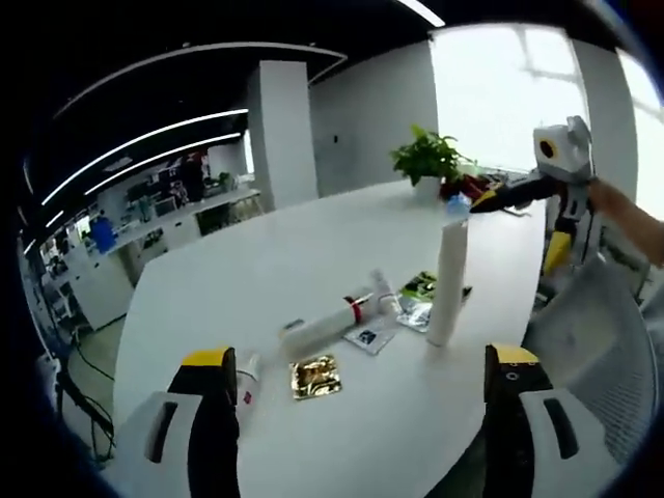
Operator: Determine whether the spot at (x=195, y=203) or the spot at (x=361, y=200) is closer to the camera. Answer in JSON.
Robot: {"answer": "spot at (x=361, y=200)"}
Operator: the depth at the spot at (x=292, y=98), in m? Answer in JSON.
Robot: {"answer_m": 2.19}
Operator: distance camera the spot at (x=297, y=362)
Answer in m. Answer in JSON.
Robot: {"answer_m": 0.28}
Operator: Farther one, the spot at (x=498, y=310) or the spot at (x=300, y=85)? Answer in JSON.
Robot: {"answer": "spot at (x=300, y=85)"}
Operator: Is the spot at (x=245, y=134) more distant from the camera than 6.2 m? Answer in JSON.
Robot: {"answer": false}
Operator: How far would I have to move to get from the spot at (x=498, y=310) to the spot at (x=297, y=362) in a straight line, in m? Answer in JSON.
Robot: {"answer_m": 0.34}
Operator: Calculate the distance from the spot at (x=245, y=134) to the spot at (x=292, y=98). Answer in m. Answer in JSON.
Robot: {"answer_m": 3.19}
